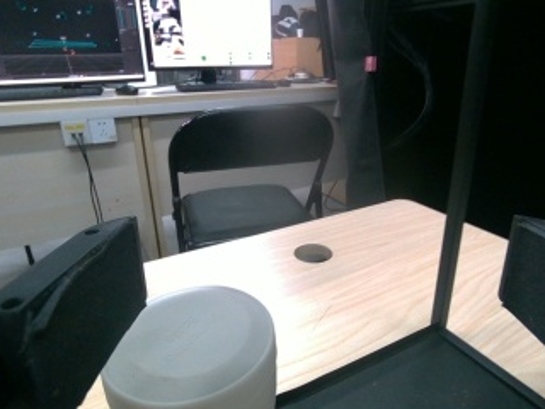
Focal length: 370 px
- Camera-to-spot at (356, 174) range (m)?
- Roughly 1.65 m
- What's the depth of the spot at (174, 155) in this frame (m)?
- Roughly 1.01 m
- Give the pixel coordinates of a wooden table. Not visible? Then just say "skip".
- (356, 288)
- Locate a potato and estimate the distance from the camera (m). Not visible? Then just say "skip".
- skip
